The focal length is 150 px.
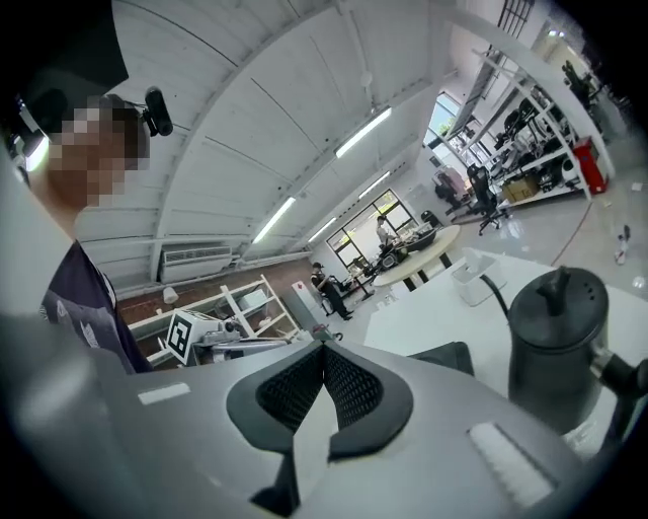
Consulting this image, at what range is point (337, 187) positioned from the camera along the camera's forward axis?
12.043 ft

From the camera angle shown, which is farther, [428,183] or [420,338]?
[428,183]

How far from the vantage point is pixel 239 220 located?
2.495 meters

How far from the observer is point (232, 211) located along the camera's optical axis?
7.224 ft

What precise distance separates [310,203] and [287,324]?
3.060 meters

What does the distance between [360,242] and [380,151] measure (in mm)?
2808

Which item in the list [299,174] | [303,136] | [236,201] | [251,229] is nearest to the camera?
[303,136]

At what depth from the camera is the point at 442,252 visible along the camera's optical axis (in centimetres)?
91.1

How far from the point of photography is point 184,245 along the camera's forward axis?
6.465 feet

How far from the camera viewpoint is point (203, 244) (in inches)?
90.15

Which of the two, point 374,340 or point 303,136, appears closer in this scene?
point 374,340

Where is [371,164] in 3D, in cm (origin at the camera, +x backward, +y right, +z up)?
(-357.5, 123.8, 263.4)

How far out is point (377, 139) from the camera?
2705 mm

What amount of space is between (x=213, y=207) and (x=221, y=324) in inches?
93.09

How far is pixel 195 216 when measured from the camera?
69.01 inches

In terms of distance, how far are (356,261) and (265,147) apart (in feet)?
13.606

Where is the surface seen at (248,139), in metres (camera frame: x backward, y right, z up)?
(-1.369, -0.872, 1.427)

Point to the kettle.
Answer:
[555, 340]
